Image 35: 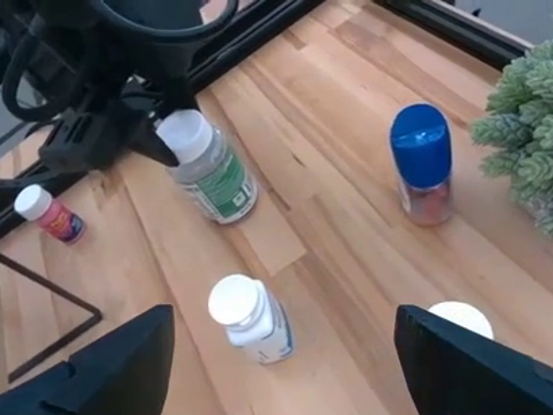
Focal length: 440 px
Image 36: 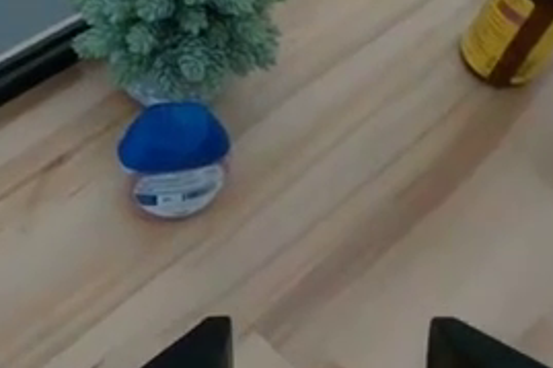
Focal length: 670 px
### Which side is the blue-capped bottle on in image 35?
right

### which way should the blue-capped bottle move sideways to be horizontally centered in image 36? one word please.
right

